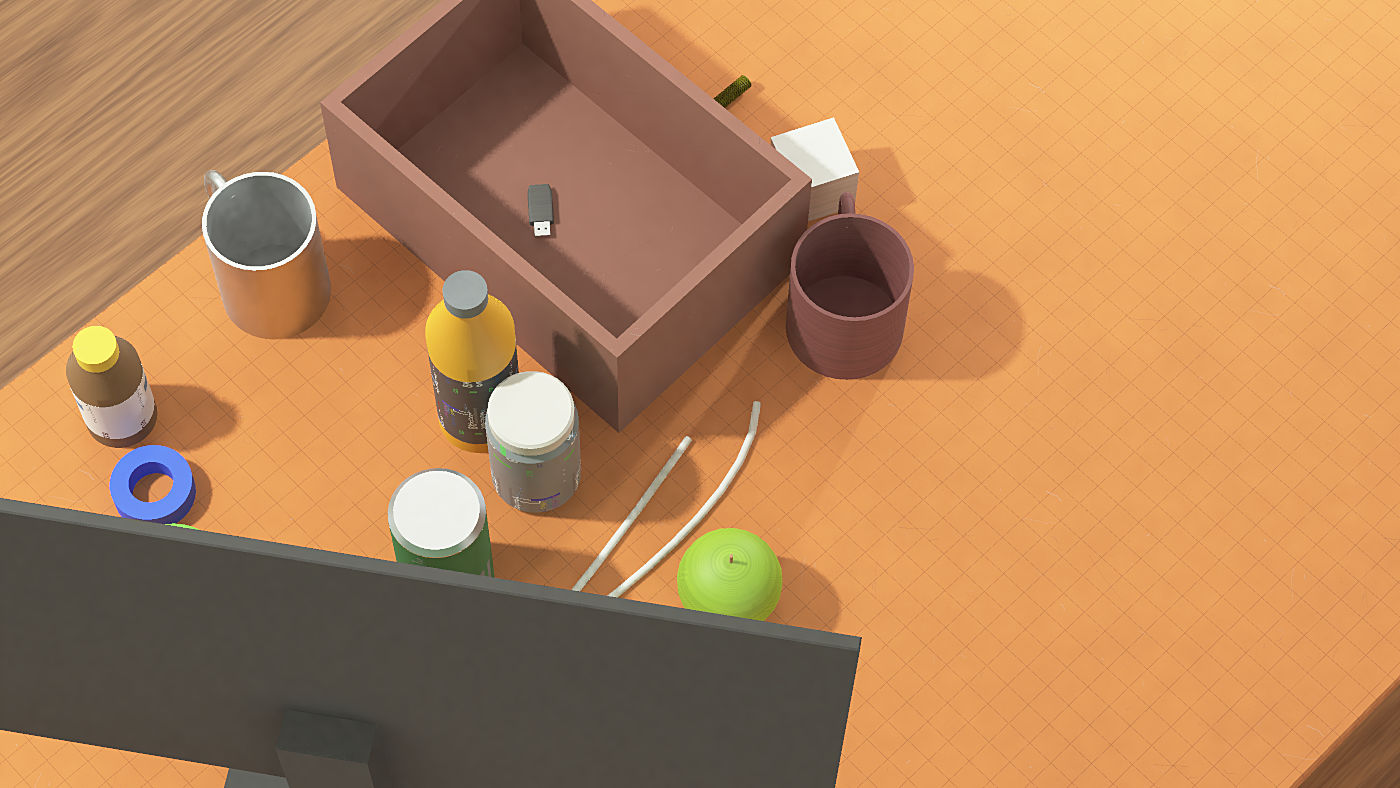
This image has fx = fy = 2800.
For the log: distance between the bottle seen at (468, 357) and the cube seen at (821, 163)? About 1.1 feet.
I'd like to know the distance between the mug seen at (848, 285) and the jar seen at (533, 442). About 1.0 feet.
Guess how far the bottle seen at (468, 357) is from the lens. About 6.3 feet.
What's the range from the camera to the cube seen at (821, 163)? About 6.9 feet.
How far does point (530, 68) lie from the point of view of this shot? About 7.2 feet.
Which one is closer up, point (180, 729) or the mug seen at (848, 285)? Point (180, 729).
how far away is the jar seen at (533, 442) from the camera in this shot About 6.3 feet.
